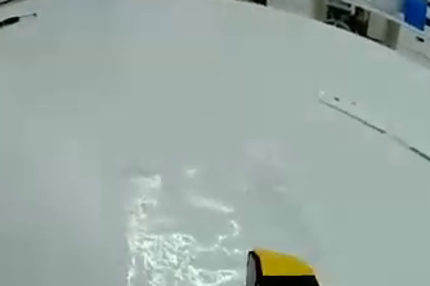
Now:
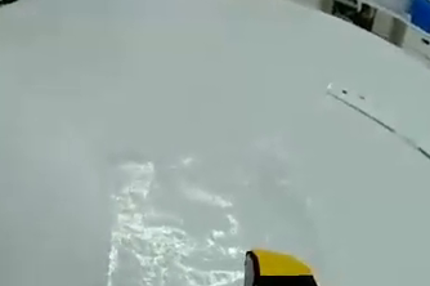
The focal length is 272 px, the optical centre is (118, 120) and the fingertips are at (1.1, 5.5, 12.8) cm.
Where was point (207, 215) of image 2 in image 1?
[212, 221]
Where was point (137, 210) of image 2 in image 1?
[147, 219]
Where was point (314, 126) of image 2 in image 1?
[308, 134]
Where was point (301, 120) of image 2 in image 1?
[295, 129]
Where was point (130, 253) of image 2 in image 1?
[143, 257]
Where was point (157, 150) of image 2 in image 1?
[162, 163]
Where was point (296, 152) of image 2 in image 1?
[291, 160]
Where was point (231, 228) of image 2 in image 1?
[234, 232]
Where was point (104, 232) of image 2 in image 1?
[118, 240]
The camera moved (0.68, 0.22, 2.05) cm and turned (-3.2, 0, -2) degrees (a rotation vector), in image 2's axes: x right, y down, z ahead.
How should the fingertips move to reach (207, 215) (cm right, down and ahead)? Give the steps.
Match in image 1: (212, 221)
Lens distortion: too large to triangulate
Estimated depth ≈ 19.2 cm
Right of the camera ≈ 6.9 cm
Down from the camera ≈ 7.3 cm
Offset = (right, down, depth) - fingertips = (6.9, 7.3, 19.2) - (1.1, 5.5, 12.8) = (5.8, 1.8, 6.4) cm
If I closed now, would that point be between the fingertips? no
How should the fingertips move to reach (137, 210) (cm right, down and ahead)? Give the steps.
Match in image 1: (147, 219)
Lens distortion: small
Corrected for the turn = (147, 219) rotated by (3.2, 0, 2) degrees = (143, 203)
Parallax in y = 203 - 210 = -7 px, too small to triangulate
Estimated depth ≈ 20.2 cm
Right of the camera ≈ 1.5 cm
Down from the camera ≈ 7.0 cm
Offset = (right, down, depth) - fingertips = (1.5, 7.0, 20.2) - (1.1, 5.5, 12.8) = (0.4, 1.5, 7.4) cm
If I closed now, would that point be between the fingertips? no
